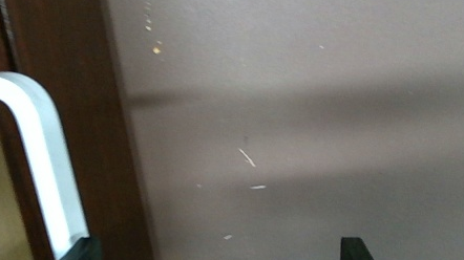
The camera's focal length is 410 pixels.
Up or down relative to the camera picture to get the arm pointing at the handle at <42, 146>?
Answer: Up
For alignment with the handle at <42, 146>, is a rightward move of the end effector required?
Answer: Nope
